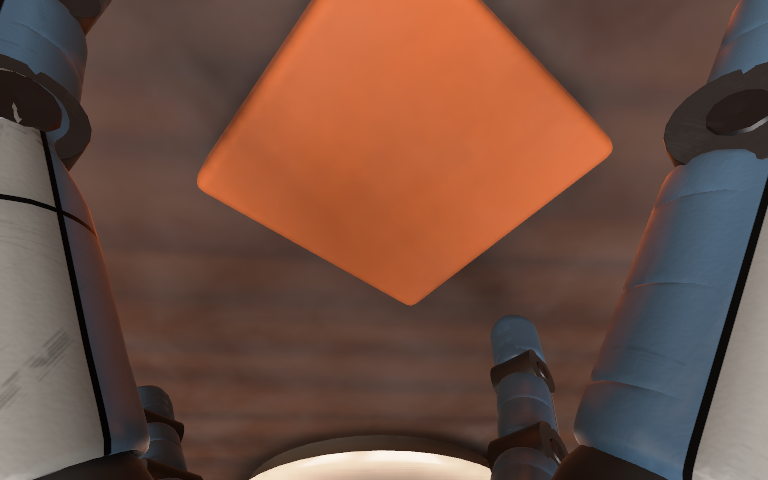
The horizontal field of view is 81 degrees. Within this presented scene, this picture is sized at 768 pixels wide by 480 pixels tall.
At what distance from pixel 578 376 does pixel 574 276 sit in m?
0.080

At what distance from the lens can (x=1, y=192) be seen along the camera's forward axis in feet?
0.161

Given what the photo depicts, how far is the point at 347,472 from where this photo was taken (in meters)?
0.271

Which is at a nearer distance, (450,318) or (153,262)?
(153,262)

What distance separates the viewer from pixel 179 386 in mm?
238

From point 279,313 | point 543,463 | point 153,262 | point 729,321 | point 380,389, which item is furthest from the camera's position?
point 380,389

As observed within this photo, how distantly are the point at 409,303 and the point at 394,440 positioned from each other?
5.70 inches

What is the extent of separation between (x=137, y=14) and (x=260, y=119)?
0.044 metres

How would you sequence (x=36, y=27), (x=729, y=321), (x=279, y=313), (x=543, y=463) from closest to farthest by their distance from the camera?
(x=729, y=321) < (x=36, y=27) < (x=543, y=463) < (x=279, y=313)

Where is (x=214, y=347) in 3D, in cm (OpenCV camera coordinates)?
(-8.2, 5.2, 21.7)

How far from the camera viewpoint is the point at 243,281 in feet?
0.616

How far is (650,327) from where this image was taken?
0.048 metres

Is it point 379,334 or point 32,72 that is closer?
point 32,72

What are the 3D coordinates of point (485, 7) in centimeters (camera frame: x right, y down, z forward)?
(2.4, -5.5, 10.6)

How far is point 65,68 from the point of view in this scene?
0.222ft

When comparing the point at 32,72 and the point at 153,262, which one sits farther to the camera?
the point at 153,262

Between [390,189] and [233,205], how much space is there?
0.048 metres

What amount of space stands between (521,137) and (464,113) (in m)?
0.018

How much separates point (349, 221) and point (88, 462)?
0.345 feet

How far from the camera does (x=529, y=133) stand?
0.408 ft

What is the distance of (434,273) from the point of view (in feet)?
0.522

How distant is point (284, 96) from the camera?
116 mm

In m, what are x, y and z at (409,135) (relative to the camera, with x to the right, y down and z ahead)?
(0.007, -0.029, 0.124)
